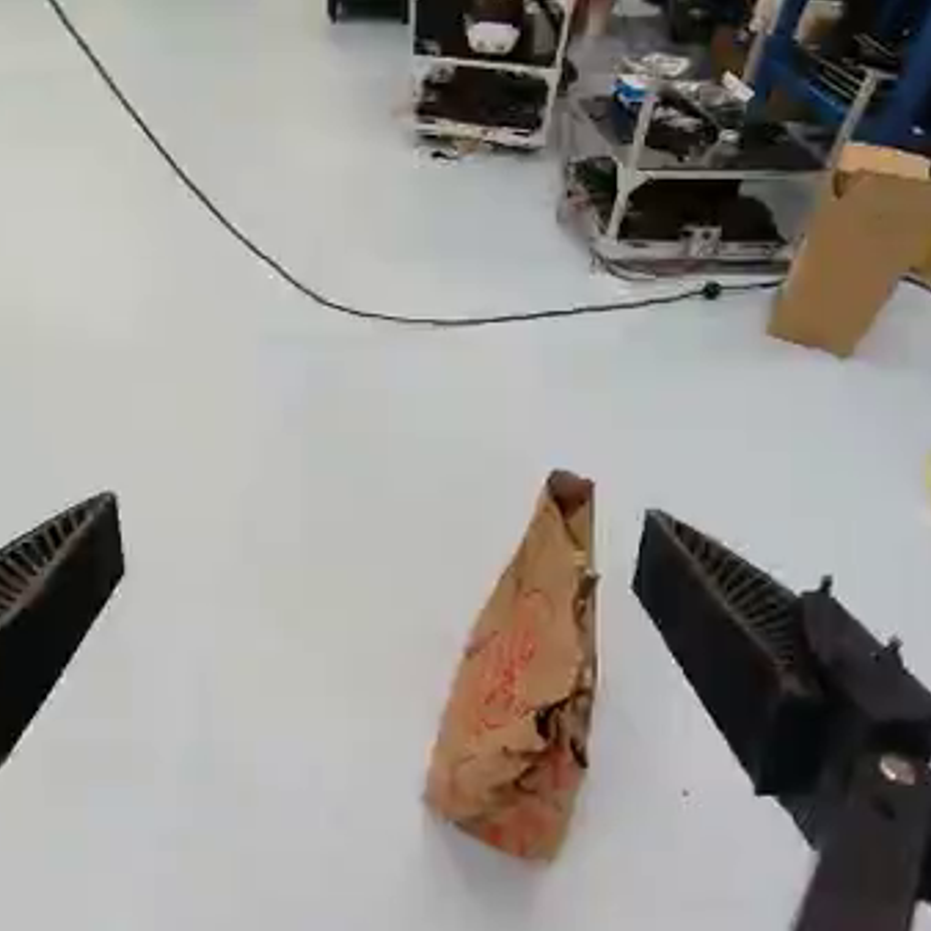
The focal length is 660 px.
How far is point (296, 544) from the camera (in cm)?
117.4
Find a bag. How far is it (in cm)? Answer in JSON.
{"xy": [516, 689], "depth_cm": 74.9}
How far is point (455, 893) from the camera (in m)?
0.80
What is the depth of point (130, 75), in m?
3.07
